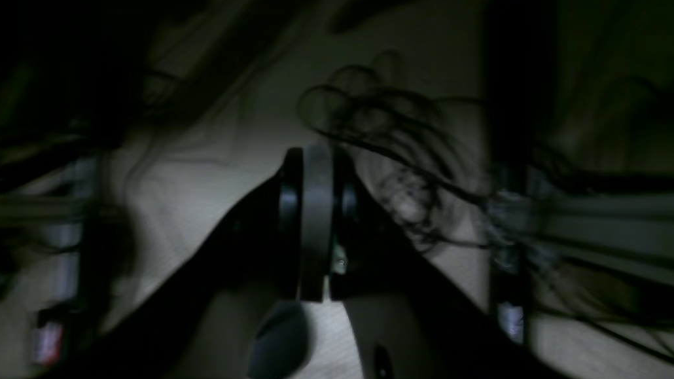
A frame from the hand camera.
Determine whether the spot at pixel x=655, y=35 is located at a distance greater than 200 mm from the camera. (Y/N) Y
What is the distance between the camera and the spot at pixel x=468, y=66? approximately 247 mm
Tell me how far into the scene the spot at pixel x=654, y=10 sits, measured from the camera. approximately 239 mm
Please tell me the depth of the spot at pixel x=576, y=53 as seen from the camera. approximately 242 mm
